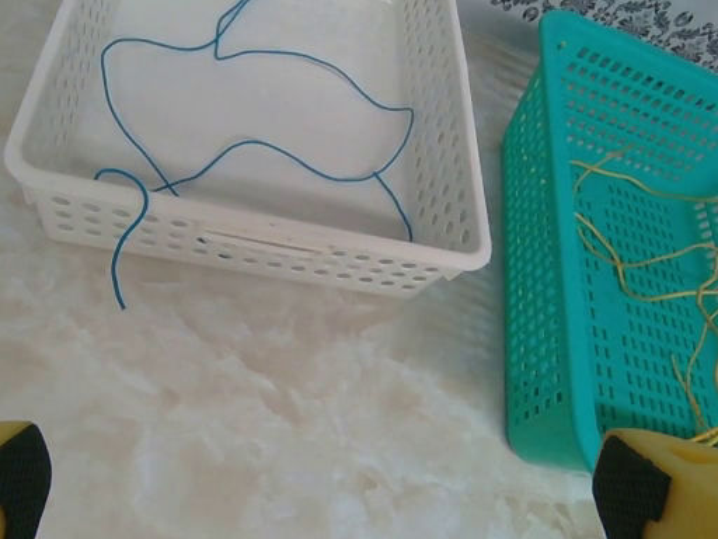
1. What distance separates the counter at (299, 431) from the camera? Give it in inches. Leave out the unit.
12
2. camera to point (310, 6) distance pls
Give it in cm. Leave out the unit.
47
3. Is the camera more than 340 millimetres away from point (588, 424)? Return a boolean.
False
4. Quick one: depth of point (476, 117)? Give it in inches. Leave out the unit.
20
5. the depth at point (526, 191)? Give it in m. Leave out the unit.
0.40
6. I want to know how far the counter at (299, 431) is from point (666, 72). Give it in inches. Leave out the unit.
16
